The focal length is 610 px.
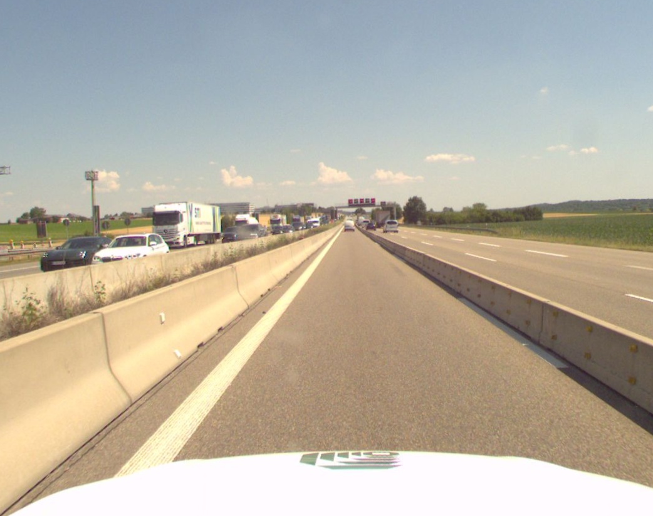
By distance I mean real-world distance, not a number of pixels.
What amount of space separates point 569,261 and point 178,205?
3721 cm

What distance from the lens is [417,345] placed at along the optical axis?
765 centimetres

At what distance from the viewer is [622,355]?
17.8 feet

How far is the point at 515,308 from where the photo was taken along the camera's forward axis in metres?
8.90

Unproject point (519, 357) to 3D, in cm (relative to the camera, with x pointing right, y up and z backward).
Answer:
(217, -109, -684)

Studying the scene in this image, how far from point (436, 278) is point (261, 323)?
8233mm

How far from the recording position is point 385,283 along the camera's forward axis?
15.6 metres

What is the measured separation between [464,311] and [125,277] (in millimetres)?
7742

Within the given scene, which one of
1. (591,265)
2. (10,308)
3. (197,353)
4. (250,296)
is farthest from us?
(591,265)

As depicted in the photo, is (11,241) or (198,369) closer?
(198,369)

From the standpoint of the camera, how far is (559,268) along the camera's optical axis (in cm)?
1987

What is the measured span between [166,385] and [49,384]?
5.76 feet

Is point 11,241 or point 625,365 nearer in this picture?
point 625,365

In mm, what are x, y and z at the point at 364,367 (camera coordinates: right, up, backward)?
(407, -1137, -6547)

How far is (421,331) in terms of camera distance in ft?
28.1

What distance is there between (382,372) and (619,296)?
792 centimetres

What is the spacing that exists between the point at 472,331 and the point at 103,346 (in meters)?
5.19

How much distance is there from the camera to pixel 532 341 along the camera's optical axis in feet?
25.5

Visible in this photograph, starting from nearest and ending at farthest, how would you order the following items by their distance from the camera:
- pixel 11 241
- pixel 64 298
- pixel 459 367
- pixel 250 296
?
pixel 459 367, pixel 64 298, pixel 250 296, pixel 11 241

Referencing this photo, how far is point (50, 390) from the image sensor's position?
14.0 feet

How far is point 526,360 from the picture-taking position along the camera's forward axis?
675 cm

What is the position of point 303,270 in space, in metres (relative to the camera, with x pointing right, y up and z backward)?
(-0.72, -0.38, -19.89)
